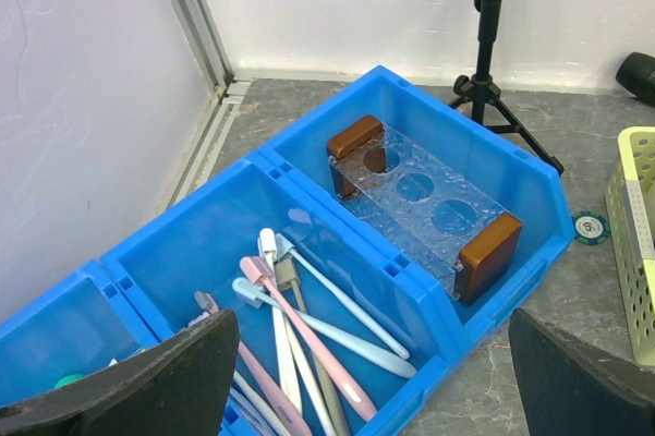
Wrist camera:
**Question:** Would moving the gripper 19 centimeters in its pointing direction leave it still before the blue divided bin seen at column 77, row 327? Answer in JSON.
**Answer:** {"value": false}

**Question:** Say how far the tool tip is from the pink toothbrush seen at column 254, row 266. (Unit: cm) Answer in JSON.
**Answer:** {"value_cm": 29}

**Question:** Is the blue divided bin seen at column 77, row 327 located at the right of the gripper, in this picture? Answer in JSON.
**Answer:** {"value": false}

